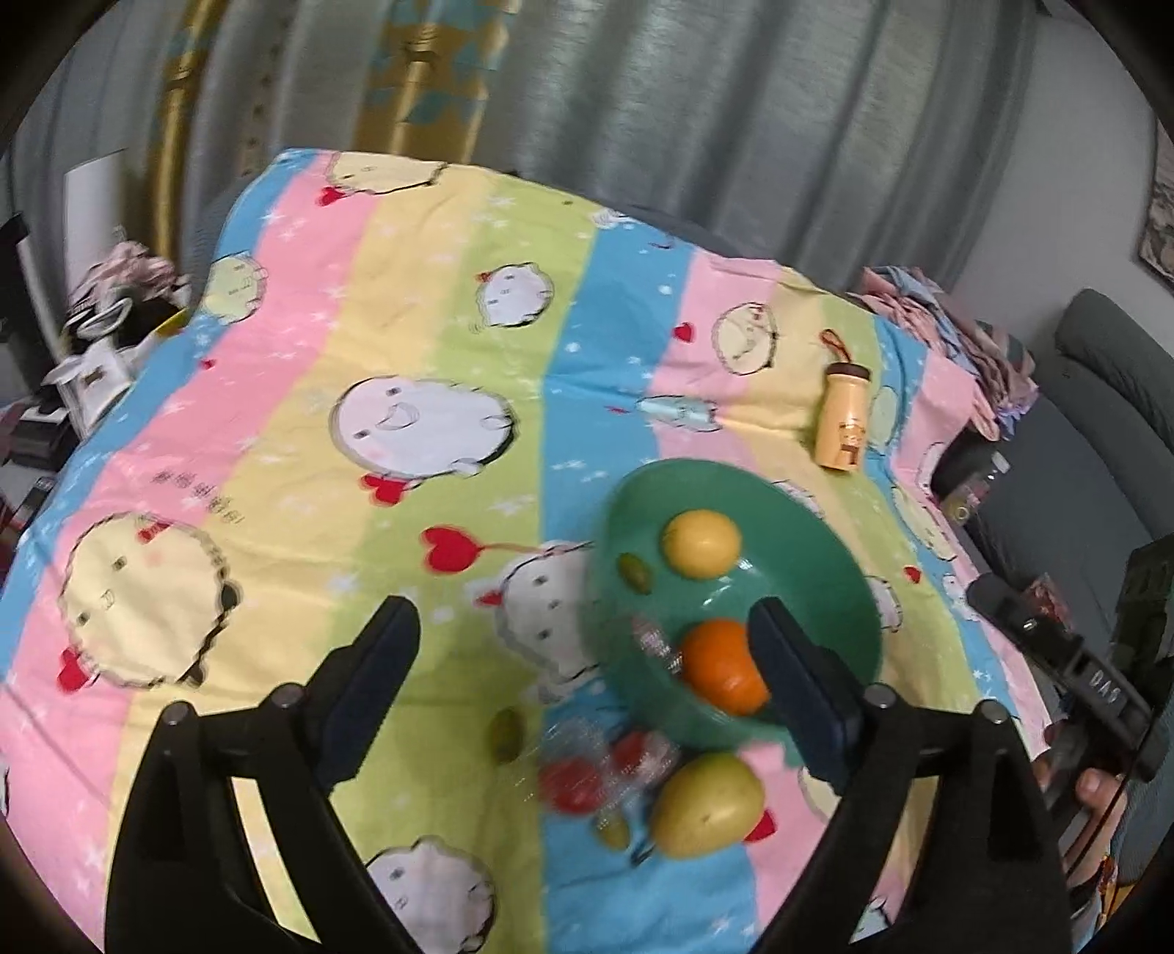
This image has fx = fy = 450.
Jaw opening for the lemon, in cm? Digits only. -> 6.2
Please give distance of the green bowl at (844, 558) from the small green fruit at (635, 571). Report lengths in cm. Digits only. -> 16.0
